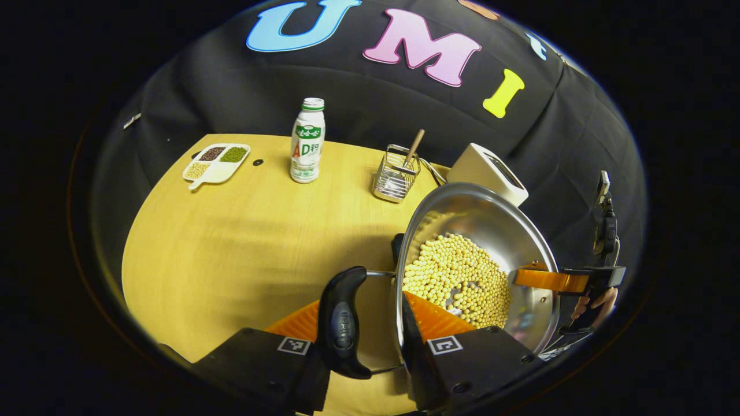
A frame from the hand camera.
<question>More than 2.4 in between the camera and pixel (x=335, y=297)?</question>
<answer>yes</answer>
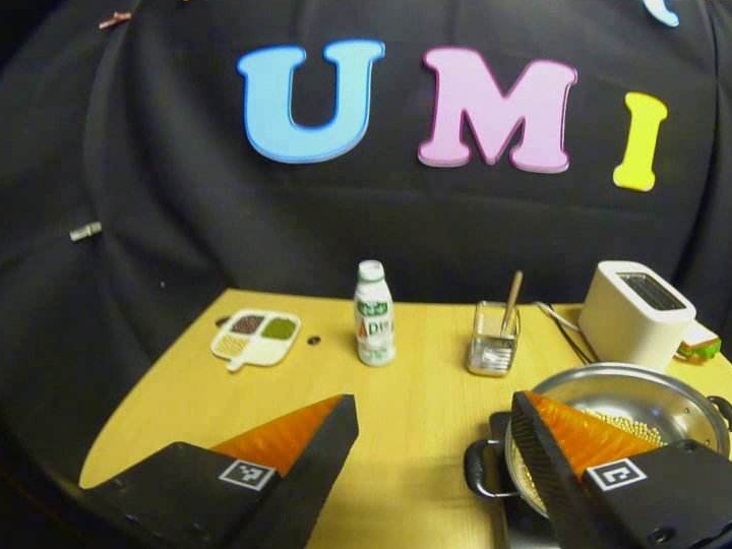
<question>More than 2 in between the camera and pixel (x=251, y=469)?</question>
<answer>yes</answer>
